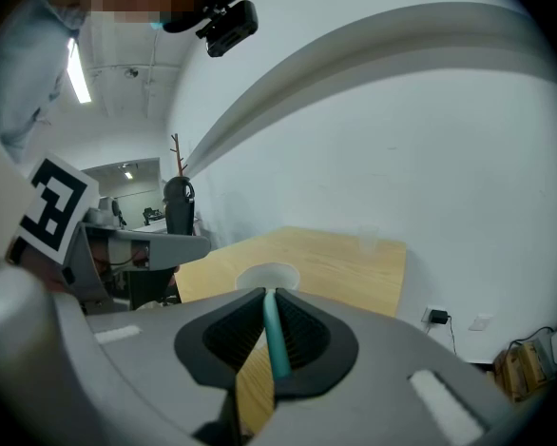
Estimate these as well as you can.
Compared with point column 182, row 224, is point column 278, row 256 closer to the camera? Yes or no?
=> Yes.
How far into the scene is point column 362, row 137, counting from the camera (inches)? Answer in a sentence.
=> Point column 362, row 137 sits about 16.9 inches away.
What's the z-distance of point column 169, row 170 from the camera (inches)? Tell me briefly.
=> 104.1 inches from the camera.
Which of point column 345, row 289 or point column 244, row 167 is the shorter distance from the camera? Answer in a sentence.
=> Point column 345, row 289 is nearer.
